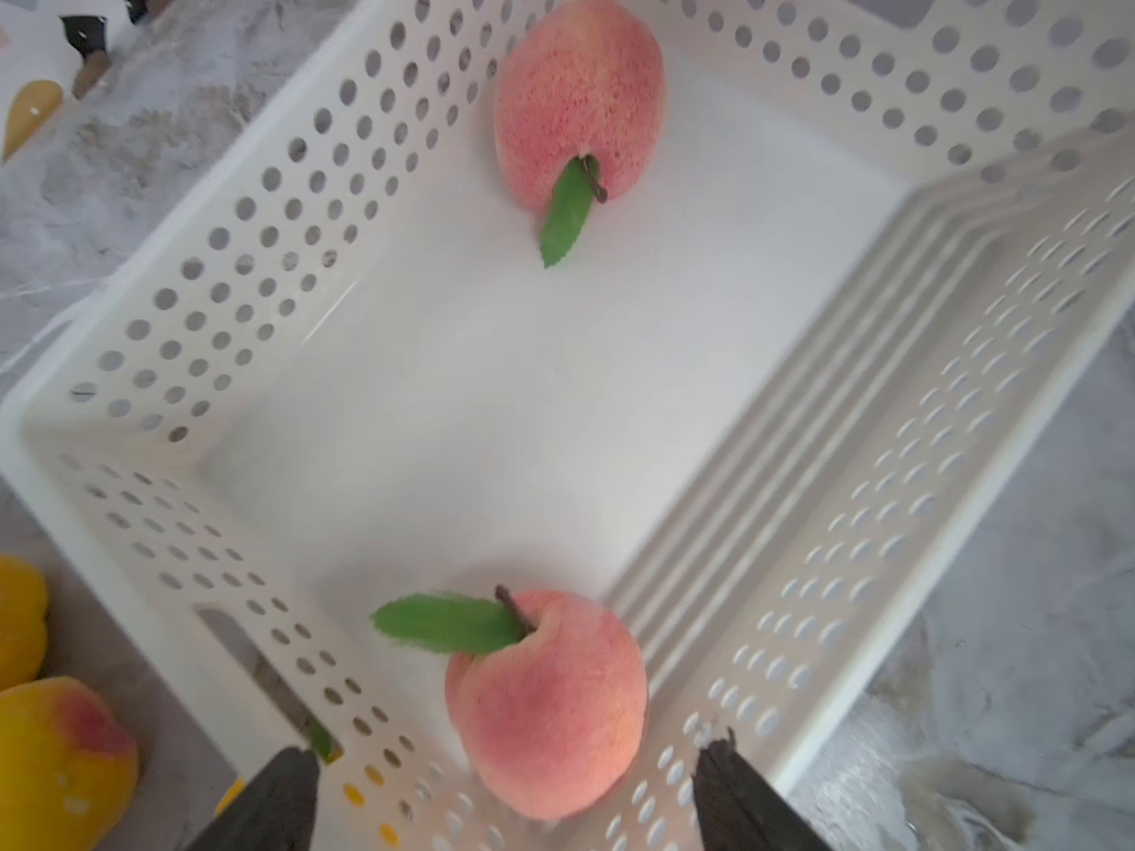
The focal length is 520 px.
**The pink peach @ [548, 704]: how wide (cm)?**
6.0 centimetres

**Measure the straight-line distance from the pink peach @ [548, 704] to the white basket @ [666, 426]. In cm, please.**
12.4 centimetres

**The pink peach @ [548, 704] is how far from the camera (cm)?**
14.7 centimetres

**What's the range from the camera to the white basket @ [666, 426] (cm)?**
22.3 centimetres

